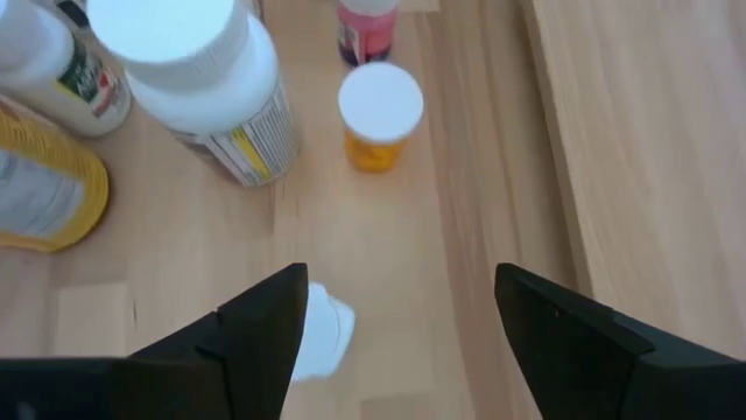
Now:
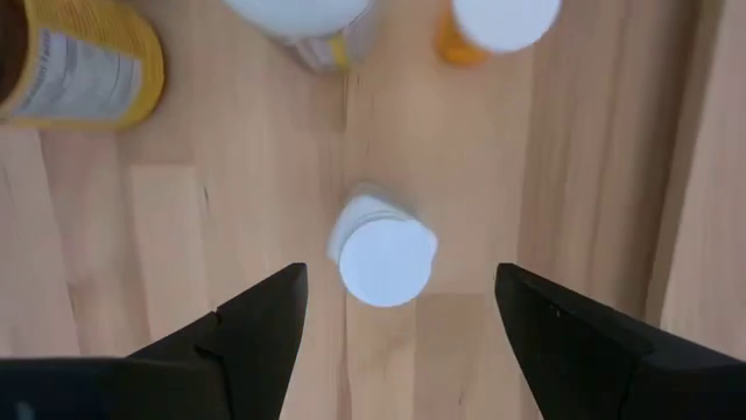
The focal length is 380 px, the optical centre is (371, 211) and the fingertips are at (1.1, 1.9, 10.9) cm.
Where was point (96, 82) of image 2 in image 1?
[32, 193]
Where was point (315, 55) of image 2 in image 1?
[232, 160]
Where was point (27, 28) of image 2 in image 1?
out of view
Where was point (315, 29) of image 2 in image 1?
[216, 124]
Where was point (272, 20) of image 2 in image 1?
[177, 116]
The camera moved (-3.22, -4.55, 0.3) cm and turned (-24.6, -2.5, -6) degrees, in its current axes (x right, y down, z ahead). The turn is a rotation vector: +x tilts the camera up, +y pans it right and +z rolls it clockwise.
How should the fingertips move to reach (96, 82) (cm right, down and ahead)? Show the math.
Match in image 1: (32, 193)
Lens distortion: small
Without the rotation = (32, 193) rotated by (24.6, 2.5, 6) degrees = (28, -21)
Shift in y = -21 - 82 = -103 px
Pixels from centre = -21 - 211 = -232 px
Depth = (focal length × move down - pixels from centre × move ahead) / shift = (380 × (-4.55) - (-232) × 0.3) / (-103) = (-1729 - (-69.6)) / (-103) = -1659.4 / (-103) = 16.1 cm
Right of the camera ≈ -11.8 cm
Down from the camera ≈ -5.5 cm
From the fingertips = (right, down, depth) - fingertips = (-11.8, -5.5, 16.1) - (1.1, 1.9, 10.9) = (-12.9, -7.4, 5.2) cm
Would the fingertips close on that exact spot? no
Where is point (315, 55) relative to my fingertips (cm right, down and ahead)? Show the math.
Match in image 1: (232, 160)
Lens distortion: small
Without the rotation = (232, 160) rotated by (24.6, 2.5, 6) degrees = (244, -43)
Shift in y = -43 - 55 = -98 px
Pixels from centre = -43 - 211 = -254 px
Depth = (focal length × move down - pixels from centre × move ahead) / shift = (380 × (-4.55) - (-254) × 0.3) / (-98) = (-1729 - (-76.2)) / (-98) = -1652.8 / (-98) = 16.9 cm
Right of the camera = (x - centre x) × depth / focal length = (315 - 371) × 16.9 / 380 = -2.5 cm
Down from the camera = (y - centre y) × depth / focal length = (55 - 211) × 16.9 / 380 = -6.9 cm
From the fingertips = (right, down, depth) - fingertips = (-2.5, -6.9, 16.9) - (1.1, 1.9, 10.9) = (-3.6, -8.8, 6.0) cm
Would the fingertips close on that exact spot? no
